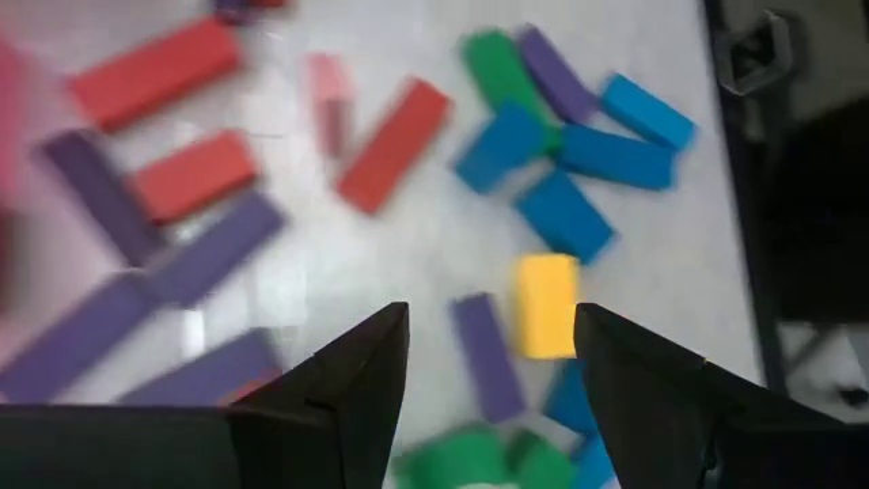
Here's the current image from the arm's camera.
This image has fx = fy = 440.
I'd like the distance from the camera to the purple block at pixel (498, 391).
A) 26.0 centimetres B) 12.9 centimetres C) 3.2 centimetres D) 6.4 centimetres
A) 26.0 centimetres
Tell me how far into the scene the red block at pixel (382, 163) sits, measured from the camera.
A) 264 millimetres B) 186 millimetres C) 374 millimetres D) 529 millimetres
A) 264 millimetres
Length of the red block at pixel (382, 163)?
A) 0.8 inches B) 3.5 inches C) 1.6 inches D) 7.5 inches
B) 3.5 inches
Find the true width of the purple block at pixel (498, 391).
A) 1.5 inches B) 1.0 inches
B) 1.0 inches
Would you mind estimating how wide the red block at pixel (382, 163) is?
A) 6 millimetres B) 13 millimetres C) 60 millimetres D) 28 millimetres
D) 28 millimetres
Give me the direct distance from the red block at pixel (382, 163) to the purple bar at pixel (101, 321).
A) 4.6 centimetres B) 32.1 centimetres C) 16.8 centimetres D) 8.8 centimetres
C) 16.8 centimetres
